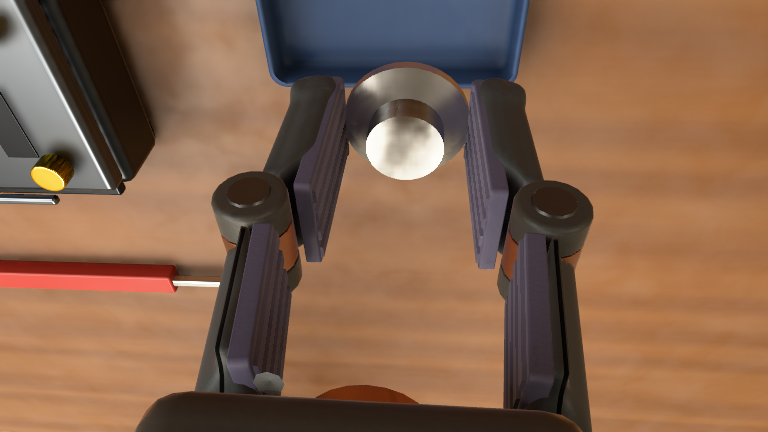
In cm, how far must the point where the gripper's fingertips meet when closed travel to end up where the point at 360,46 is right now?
14.8

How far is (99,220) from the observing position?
37.0 centimetres

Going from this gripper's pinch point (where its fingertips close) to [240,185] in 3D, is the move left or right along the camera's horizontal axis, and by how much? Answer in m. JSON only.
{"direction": "left", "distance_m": 0.034}

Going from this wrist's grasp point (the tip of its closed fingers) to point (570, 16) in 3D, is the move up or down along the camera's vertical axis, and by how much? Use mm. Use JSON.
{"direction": "up", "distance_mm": 77}

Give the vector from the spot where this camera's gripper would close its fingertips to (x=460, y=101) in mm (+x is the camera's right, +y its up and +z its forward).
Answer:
(14, 13, 2)

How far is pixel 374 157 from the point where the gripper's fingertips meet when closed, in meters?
0.009

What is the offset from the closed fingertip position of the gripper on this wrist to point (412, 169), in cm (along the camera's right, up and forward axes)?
(0.2, -0.5, 0.5)

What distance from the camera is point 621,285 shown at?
15.15 inches

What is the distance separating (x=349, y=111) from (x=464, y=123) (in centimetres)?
3.1

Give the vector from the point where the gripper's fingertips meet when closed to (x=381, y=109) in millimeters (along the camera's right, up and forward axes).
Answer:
(-6, 10, 1)

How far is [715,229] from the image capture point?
342mm

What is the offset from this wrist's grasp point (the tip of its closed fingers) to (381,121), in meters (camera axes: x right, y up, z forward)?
(-0.006, 0.006, -0.004)

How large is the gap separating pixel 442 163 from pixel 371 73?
0.109ft

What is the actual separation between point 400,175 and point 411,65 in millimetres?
28

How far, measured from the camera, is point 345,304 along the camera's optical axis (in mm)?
421

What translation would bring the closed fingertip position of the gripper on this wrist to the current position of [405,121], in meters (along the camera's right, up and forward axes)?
(0.000, 0.006, -0.005)

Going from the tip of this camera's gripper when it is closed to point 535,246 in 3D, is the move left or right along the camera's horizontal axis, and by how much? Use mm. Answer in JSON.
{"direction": "right", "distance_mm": 21}

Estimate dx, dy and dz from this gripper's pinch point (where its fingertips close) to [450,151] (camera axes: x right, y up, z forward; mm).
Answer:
(13, 1, 13)

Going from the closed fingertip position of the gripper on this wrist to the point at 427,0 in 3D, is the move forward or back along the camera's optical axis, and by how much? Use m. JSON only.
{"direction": "forward", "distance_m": 0.113}

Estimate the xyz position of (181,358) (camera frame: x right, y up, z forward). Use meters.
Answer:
(-0.187, -0.132, 0.493)
